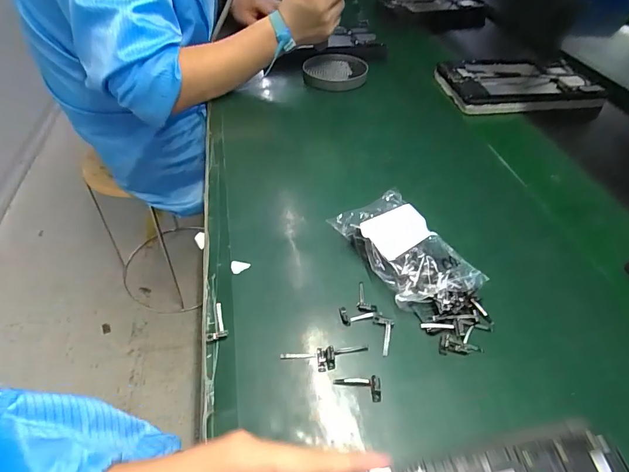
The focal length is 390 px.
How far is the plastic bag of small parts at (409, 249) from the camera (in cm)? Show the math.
Opposite edges: (365, 205), (490, 325)
True size ≈ 16.7 cm
Size in the image = √((490 − 365)² + (325 − 205)²) = 173 px
Distance = focal length × true size ÷ size in the image = 390 × 16.7 ÷ 173 = 37.6 cm
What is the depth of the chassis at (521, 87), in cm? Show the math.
Opposite edges: (441, 90), (599, 84)
True size ≈ 28.2 cm
Size in the image = √((599 − 441)² + (90 − 84)²) = 158 px
Distance = focal length × true size ÷ size in the image = 390 × 28.2 ÷ 158 = 69.6 cm
